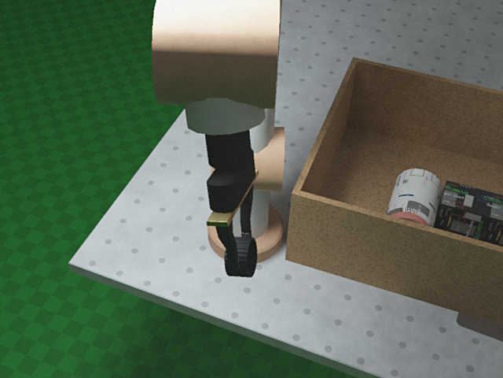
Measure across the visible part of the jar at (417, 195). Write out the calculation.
Physical size ≈ 8.1 cm
Opposite edges: (393, 189), (438, 201)
Size in pixels = √((438 − 393)² + (201 − 189)²) = 47 px
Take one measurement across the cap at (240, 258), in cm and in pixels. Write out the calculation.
Physical size ≈ 4.3 cm
Opposite edges: (239, 276), (242, 237)
Size in pixels = √((242 − 239)² + (276 − 237)²) = 39 px
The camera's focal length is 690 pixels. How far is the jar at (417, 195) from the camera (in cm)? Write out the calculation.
Depth = focal length × physical size / size in pixels = 690 × 8.1 / 47 = 118.9 cm
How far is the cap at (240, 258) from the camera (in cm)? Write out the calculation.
Depth = focal length × physical size / size in pixels = 690 × 4.3 / 39 = 76.1 cm
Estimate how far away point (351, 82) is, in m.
1.370
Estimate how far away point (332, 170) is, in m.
1.387
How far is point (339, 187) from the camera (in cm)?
135.4
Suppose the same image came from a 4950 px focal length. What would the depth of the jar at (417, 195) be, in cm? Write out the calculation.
Depth = focal length × physical size / size in pixels = 4950 × 8.1 / 47 = 853.1 cm
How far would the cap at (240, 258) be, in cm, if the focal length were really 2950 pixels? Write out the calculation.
Depth = focal length × physical size / size in pixels = 2950 × 4.3 / 39 = 325.3 cm
